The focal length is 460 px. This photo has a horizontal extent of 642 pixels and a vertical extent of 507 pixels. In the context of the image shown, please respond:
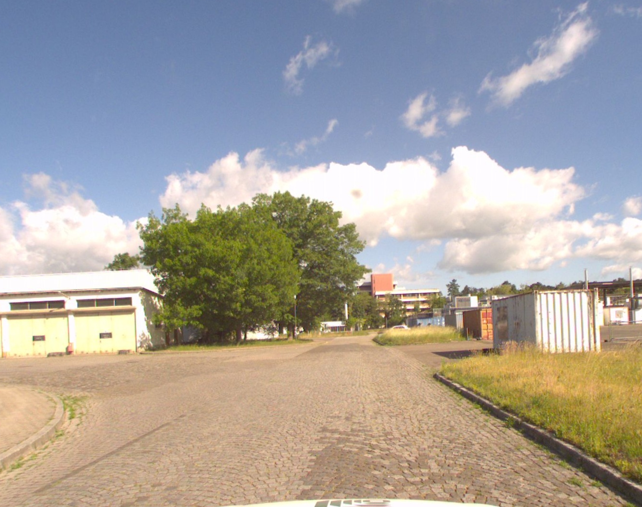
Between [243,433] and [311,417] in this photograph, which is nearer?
[243,433]

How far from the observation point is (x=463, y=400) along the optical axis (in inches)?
366

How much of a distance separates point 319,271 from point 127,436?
4658 centimetres

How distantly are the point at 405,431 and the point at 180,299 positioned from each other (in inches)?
1489

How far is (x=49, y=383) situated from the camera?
16921 mm

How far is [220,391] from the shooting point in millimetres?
12089

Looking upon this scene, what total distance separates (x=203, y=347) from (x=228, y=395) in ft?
107

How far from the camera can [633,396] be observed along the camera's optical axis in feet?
19.5

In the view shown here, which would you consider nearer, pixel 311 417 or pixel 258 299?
pixel 311 417

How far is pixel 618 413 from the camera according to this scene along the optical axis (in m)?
5.43

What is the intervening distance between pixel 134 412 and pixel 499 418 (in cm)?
735

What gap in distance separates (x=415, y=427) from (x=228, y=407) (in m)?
4.37

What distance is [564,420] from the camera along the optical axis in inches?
228

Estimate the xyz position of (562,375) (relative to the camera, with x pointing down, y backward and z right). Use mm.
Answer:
(2340, -8581, 4733)

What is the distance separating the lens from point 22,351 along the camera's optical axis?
41.3m

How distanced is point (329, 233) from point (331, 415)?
1977 inches

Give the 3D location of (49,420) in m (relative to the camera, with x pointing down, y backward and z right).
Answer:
(3.14, -8.75, -5.14)

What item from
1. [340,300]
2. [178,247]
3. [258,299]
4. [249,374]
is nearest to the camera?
[249,374]

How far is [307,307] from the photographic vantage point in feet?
176

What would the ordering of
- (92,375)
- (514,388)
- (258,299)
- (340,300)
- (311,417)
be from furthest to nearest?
1. (340,300)
2. (258,299)
3. (92,375)
4. (514,388)
5. (311,417)

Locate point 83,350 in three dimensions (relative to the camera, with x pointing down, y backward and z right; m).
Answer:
(8.43, -40.97, -20.72)

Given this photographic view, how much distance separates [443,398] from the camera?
9.57m

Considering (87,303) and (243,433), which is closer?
(243,433)
